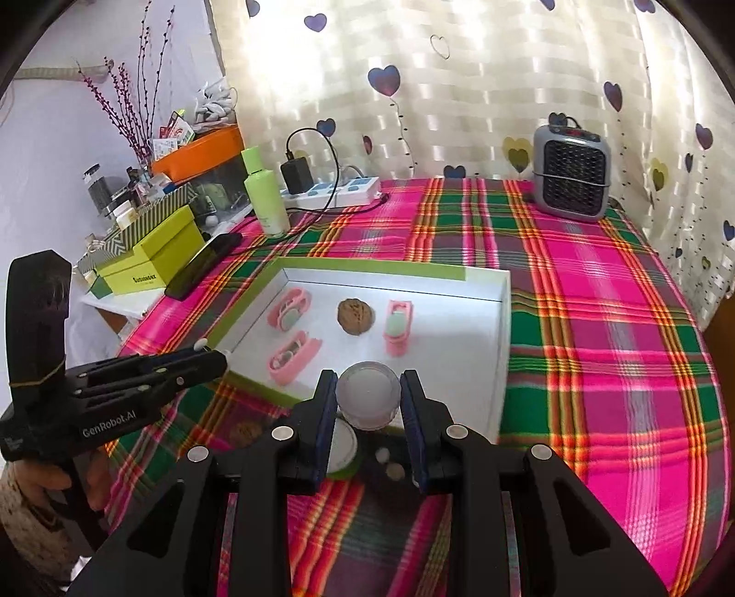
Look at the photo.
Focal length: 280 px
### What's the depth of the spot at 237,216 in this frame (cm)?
approximately 59.8 cm

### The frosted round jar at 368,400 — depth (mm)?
approximately 111 mm

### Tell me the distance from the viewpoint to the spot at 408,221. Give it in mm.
approximately 378 mm

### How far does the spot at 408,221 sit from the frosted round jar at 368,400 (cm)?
approximately 31.6 cm

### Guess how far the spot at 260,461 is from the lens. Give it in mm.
approximately 64 mm

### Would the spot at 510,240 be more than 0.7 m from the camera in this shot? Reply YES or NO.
NO

